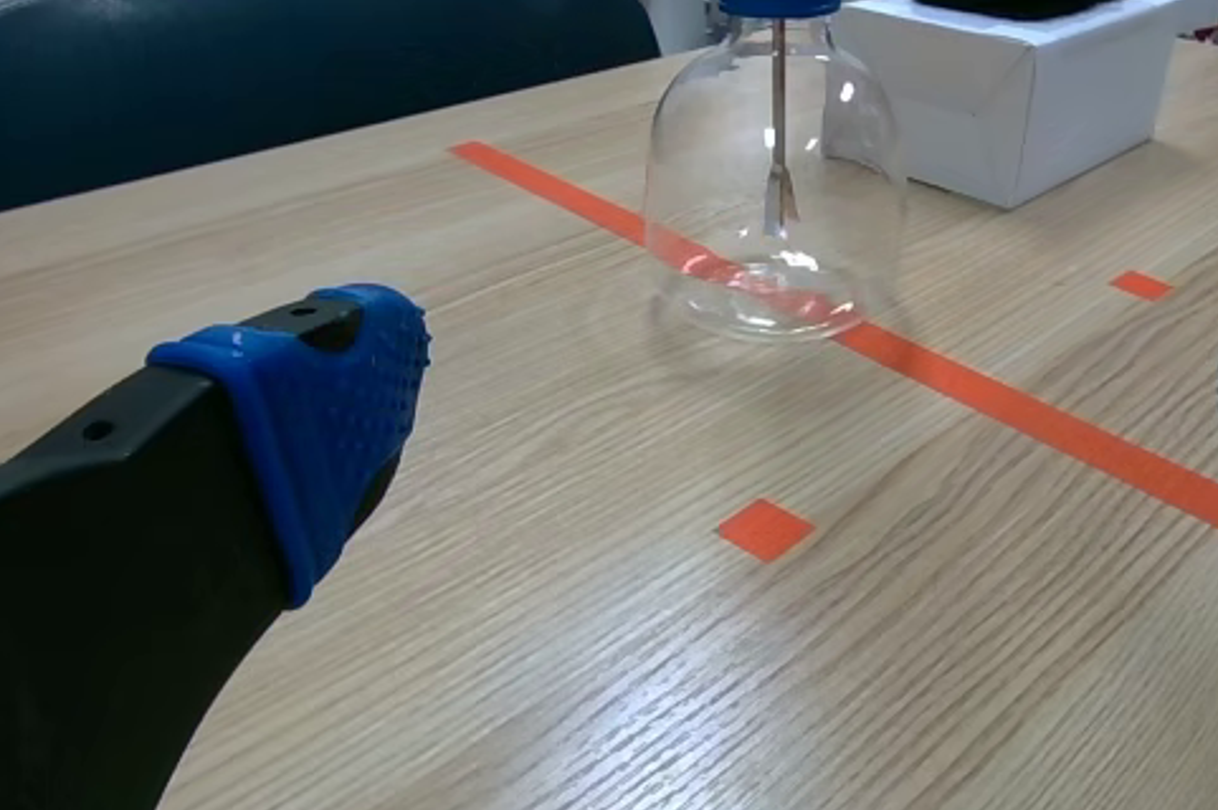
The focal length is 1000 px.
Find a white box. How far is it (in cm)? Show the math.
Position in the image: (1009, 110)
Opposite edges: (1007, 21), (1007, 206)
Size in the image = 206 - 21 = 185 px
Physical size ≈ 8.1 cm
Depth = focal length * physical size / size in the image = 1000 * 8.1 / 185 = 43.8 cm
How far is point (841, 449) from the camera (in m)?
0.30
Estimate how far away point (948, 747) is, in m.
0.21
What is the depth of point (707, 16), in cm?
238.0
